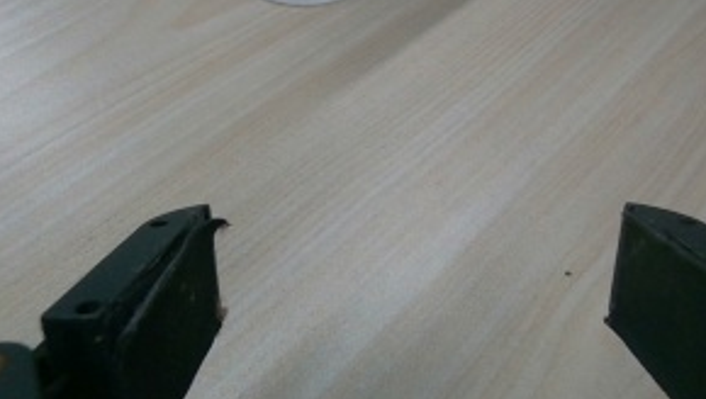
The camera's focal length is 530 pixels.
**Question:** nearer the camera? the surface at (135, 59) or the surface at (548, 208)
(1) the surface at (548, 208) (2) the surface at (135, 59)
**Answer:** 1

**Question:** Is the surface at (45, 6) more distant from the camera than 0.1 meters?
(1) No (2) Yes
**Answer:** 2

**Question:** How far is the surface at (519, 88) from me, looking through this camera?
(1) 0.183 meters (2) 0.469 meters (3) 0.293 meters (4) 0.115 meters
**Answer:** 1

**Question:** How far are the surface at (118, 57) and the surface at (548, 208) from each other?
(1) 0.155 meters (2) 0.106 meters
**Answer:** 1

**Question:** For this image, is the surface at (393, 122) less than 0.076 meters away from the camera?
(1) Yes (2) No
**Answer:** 2

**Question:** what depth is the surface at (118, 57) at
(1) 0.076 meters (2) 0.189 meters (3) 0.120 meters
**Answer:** 2

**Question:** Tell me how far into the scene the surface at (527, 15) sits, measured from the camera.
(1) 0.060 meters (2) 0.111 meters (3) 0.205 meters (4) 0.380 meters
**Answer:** 3

